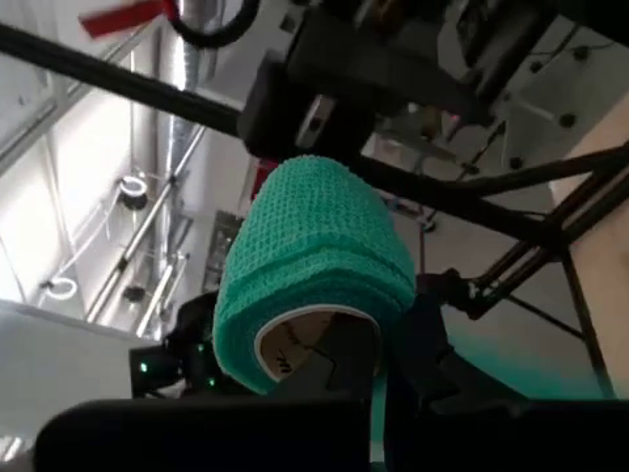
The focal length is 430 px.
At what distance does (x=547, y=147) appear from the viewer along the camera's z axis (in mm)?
2070

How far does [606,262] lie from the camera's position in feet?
2.048

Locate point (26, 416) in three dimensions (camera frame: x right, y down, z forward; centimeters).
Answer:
(-154.9, 97.3, 232.5)

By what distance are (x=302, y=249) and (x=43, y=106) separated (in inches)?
137.30

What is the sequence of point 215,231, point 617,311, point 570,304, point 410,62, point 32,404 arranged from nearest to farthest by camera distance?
point 410,62
point 617,311
point 570,304
point 32,404
point 215,231

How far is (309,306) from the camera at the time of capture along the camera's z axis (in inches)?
3.55

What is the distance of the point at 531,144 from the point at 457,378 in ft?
8.186

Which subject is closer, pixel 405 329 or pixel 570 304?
pixel 405 329

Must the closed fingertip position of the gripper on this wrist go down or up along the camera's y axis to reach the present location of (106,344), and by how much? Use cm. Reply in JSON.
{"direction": "down", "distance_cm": 68.1}

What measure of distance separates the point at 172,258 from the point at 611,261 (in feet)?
18.399

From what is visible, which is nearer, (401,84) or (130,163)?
(401,84)

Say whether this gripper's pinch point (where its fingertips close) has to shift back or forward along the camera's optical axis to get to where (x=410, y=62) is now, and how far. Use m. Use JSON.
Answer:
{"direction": "forward", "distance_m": 0.078}

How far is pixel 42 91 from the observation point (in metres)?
2.980

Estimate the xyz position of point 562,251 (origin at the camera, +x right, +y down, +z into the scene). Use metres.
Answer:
(0.435, 0.027, 0.718)

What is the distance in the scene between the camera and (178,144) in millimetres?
5147

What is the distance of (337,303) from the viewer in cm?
9.0

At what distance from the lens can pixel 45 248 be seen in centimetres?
383.0

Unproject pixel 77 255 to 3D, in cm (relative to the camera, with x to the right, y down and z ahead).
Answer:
(-237.2, 19.3, 434.1)

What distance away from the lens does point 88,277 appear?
4645 millimetres

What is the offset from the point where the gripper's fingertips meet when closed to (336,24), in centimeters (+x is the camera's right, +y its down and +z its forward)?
(-0.6, -10.7, 6.8)

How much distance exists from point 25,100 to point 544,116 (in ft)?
10.636

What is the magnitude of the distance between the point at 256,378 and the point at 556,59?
106.86 inches

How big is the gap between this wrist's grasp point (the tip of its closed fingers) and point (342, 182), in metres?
0.034

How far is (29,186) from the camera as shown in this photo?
134.36 inches

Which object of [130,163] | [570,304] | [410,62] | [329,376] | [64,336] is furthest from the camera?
[130,163]

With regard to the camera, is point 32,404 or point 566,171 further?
point 32,404

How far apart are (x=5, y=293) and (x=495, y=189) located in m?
3.983
